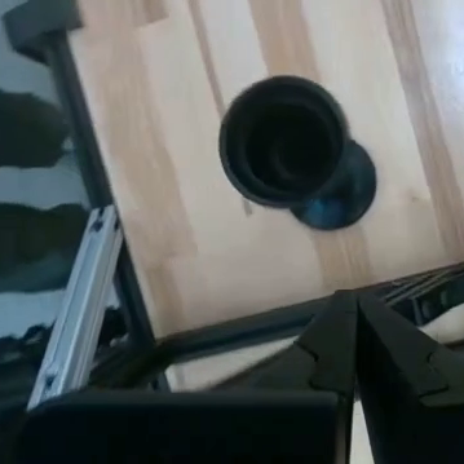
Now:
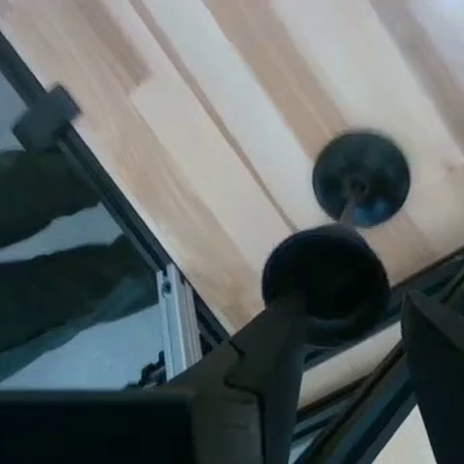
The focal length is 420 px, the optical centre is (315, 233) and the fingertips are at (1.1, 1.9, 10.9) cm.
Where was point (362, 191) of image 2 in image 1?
[326, 188]
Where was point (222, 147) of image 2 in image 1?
[209, 110]
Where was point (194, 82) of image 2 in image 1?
[204, 37]
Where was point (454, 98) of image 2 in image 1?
[434, 138]
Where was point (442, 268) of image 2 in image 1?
[378, 288]
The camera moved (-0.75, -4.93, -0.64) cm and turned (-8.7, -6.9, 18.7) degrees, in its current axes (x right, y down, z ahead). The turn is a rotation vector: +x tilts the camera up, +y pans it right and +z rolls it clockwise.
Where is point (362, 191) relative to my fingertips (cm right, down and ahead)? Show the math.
Match in image 1: (326, 188)
Lens distortion: small
Without the rotation = (326, 188) rotated by (8.7, 6.9, -18.7) degrees = (351, 113)
Shift in y = 113 - 191 = -78 px
Pixels from centre = 113 - 233 = -120 px
Depth = (focal length × move down - pixels from centre × move ahead) / shift = (420 × (-4.93) - (-120) × (-0.64)) / (-78) = (-2070.6 - 76.8) / (-78) = -2147.4 / (-78) = 27.5 cm
Right of the camera = (x - centre x) × depth / focal length = (362 - 315) × 27.5 / 420 = 3.1 cm
Down from the camera = (y - centre y) × depth / focal length = (191 - 233) × 27.5 / 420 = -2.8 cm
From the fingertips = (right, down, depth) - fingertips = (3.1, -2.8, 27.5) - (1.1, 1.9, 10.9) = (2.0, -4.7, 16.6) cm
Is that point where the fingertips would close? no
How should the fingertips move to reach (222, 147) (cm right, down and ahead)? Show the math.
Match in image 1: (209, 110)
Lens distortion: small
Without the rotation = (209, 110) rotated by (8.7, 6.9, -18.7) degrees = (212, 77)
Shift in y = 77 - 147 = -70 px
Pixels from centre = 77 - 233 = -156 px
Depth = (focal length × move down - pixels from centre × move ahead) / shift = (420 × (-4.93) - (-156) × (-0.64)) / (-70) = (-2070.6 - 99.84) / (-70) = -2170.44 / (-70) = 31.0 cm
Right of the camera = (x - centre x) × depth / focal length = (222 - 315) × 31.0 / 420 = -6.9 cm
Down from the camera = (y - centre y) × depth / focal length = (147 - 233) × 31.0 / 420 = -6.3 cm
From the fingertips = (right, down, depth) - fingertips = (-6.9, -6.3, 31.0) - (1.1, 1.9, 10.9) = (-8.0, -8.2, 20.1) cm
Is that point where the fingertips would close? no
